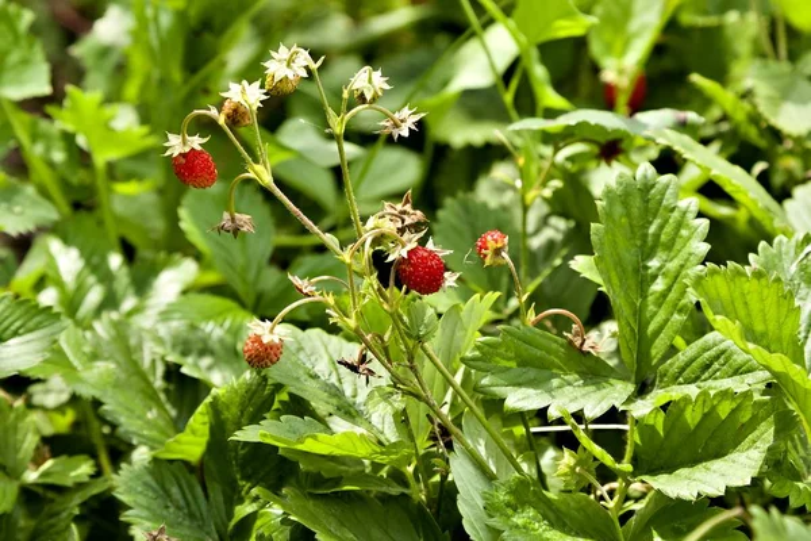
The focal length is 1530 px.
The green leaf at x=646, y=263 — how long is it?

6.0cm

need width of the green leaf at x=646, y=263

3.0cm

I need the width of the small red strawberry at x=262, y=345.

1.0cm

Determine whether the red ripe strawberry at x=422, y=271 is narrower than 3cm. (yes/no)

Yes

